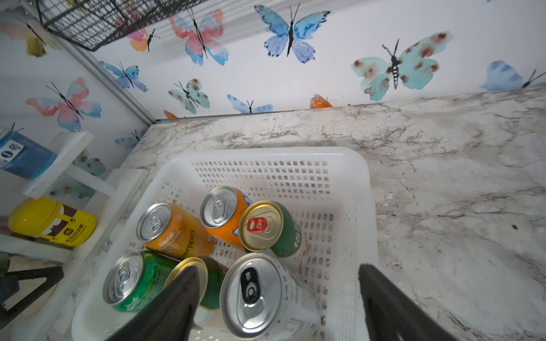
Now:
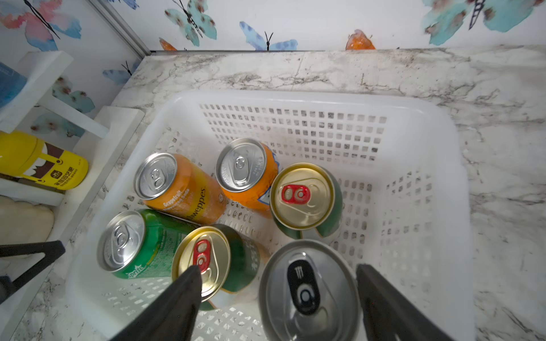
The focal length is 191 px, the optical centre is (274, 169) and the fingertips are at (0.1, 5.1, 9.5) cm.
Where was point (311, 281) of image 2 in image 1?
[255, 280]
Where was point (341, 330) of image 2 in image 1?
[272, 312]
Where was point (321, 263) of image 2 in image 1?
[263, 268]
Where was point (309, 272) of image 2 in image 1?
[254, 274]
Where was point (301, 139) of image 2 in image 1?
[272, 183]
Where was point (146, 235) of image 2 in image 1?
[144, 271]
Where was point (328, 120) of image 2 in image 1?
[288, 167]
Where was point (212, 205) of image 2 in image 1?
[201, 245]
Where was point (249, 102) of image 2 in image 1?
[229, 158]
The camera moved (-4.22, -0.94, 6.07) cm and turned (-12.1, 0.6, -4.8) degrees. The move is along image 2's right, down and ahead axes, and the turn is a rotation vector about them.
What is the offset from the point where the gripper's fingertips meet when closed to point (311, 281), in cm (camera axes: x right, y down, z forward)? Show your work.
In image 1: (255, 280)
Lens distortion: small
With the camera's turn undone = (255, 280) rotated by (12.1, -0.6, 4.8) degrees = (248, 230)
Parallax in x = 248 - 311 = -63 px
Pixels from centre = 248 - 274 = -26 px
Depth = (focal length · move right - pixels from centre · move ahead) / parallax = (191 · (-4.22) - (-26) · 6.07) / (-63) = (-806.02 - (-157.82)) / (-63) = -648.2 / (-63) = 10.3 cm
Right of the camera ≈ 2.0 cm
Down from the camera ≈ 5.7 cm
From the fingertips = (right, down, depth) - fingertips = (2.0, 5.7, 10.3) - (0.1, 5.1, 9.5) = (1.9, 0.6, 0.8) cm
Is that point where the fingertips would close? yes
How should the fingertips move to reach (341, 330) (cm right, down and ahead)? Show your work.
In image 1: (272, 312)
Lens distortion: small
With the camera's turn undone = (272, 312) rotated by (12.1, -0.6, 4.8) degrees = (261, 256)
Parallax in x = 261 - 341 = -80 px
Pixels from centre = 261 - 274 = -13 px
Depth = (focal length · move right - pixels from centre · move ahead) / parallax = (191 · (-4.22) - (-13) · 6.07) / (-80) = (-806.02 - (-78.91)) / (-80) = -727.11 / (-80) = 9.1 cm
Right of the camera ≈ 3.2 cm
Down from the camera ≈ 7.1 cm
From the fingertips = (right, down, depth) - fingertips = (3.2, 7.1, 9.1) - (0.1, 5.1, 9.5) = (3.1, 2.0, -0.4) cm
Is that point where the fingertips would close? maybe
